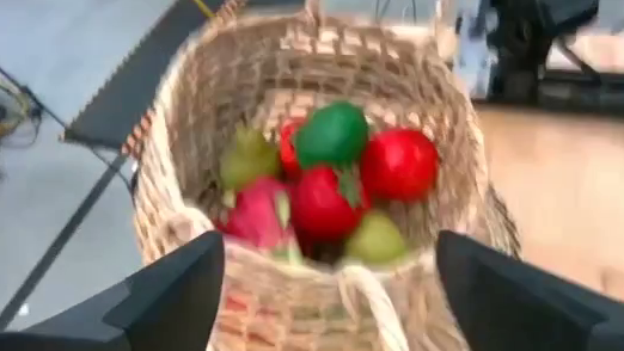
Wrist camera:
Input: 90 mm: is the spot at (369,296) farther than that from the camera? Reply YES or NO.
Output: YES.
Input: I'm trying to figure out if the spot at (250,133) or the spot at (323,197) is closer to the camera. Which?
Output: The spot at (323,197).
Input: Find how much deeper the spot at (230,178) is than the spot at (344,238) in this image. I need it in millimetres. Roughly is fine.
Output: 88 mm.
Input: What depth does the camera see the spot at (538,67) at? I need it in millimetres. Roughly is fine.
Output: 494 mm.
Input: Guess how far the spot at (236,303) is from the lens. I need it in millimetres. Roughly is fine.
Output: 256 mm.
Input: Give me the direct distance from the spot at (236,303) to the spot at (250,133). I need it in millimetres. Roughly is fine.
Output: 221 mm.
